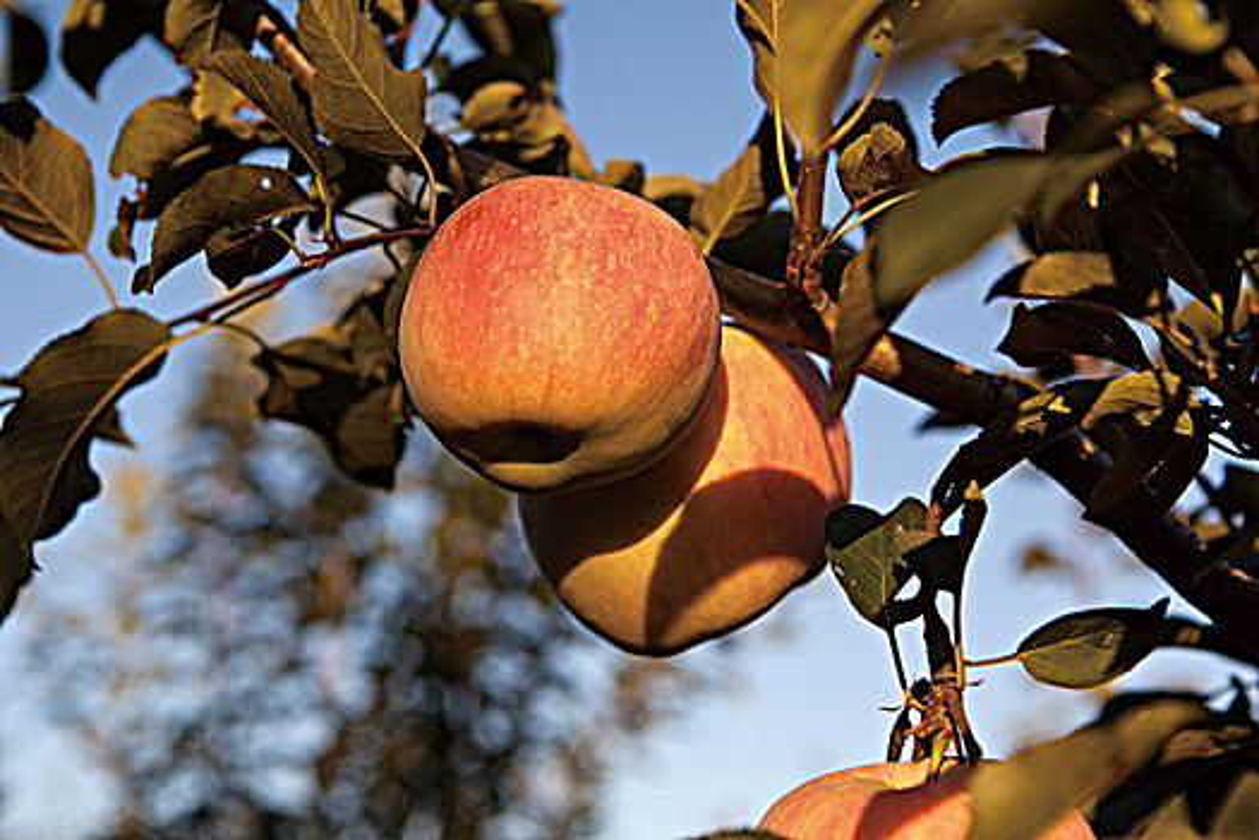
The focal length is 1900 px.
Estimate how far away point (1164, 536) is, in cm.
48.4
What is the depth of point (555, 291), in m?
0.448
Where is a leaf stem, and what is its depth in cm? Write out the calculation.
Location: (859, 106)
Edges: (823, 152), (890, 46)
Size in pixels = sqrt((890 - 823)^2 + (152 - 46)^2) = 125 px
Real size: about 2.8 cm
Distance from the camera = focal length * real size / size in pixels = 1900 * 2.8 / 125 = 42.6 cm
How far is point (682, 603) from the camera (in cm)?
55.3
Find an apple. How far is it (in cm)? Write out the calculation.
Location: (703, 512)
Edges: (581, 620), (826, 397)
Size in pixels = sqrt((826 - 581)^2 + (620 - 397)^2) = 331 px
Real size: about 9.5 cm
Distance from the camera = focal length * real size / size in pixels = 1900 * 9.5 / 331 = 54.5 cm
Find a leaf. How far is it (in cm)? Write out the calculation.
Location: (1058, 421)
Edges: (936, 481), (1181, 380)
Size in pixels = sqrt((1181 - 936)^2 + (481 - 380)^2) = 265 px
Real size: about 5.8 cm
Distance from the camera = focal length * real size / size in pixels = 1900 * 5.8 / 265 = 41.6 cm
